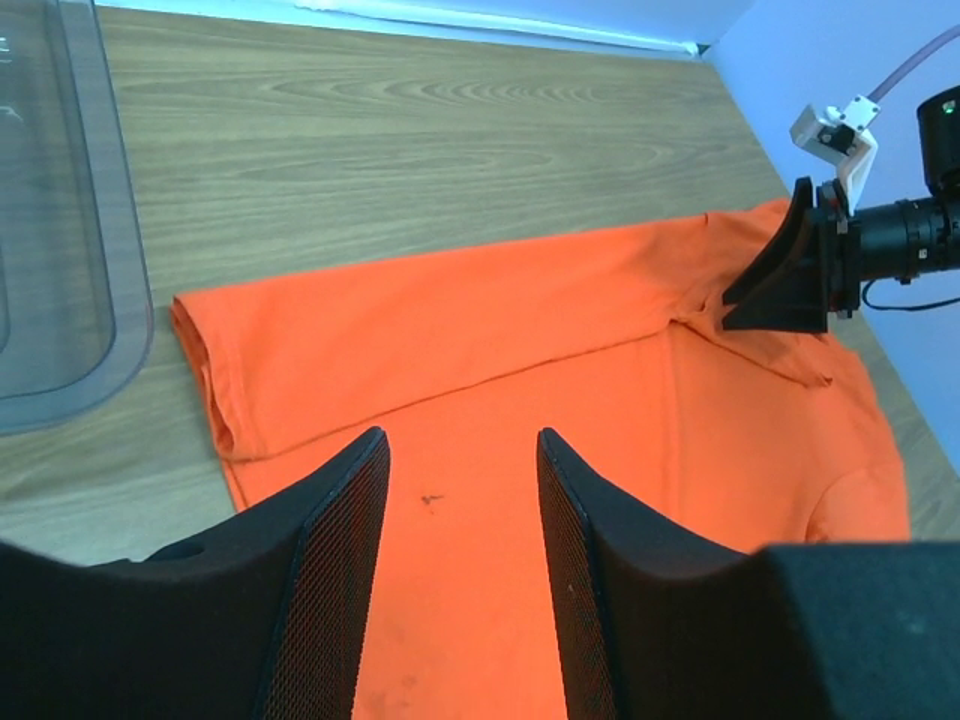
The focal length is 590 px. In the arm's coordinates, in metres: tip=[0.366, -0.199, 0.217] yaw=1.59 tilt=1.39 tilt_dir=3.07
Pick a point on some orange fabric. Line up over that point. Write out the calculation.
Orange fabric: pixel (752, 435)
Spot straight below the gripper: (309, 557)
Gap right in the picture ≈ 0.364 m
Gap up in the picture ≈ 0.127 m
Picture right, in the arm's axes = (cos(yaw), sin(yaw)) = (cos(1.59), sin(1.59)) = (-0.019, 1.000)
Picture up, in the arm's axes = (-sin(yaw), cos(yaw)) = (-1.000, -0.019)
Move = gap right × picture right + gap up × picture up = 0.364 × (-0.019, 1.000) + 0.127 × (-1.000, -0.019) = (-0.134, 0.362) m
Goal = tip + move = (0.366, -0.199) + (-0.134, 0.362) = (0.232, 0.163) m
Length of the move = √((-0.134)² + 0.362²) = 0.386 m
Lined up before moving (within 0.02 m)? 0.386 ≥ 0.02, so no
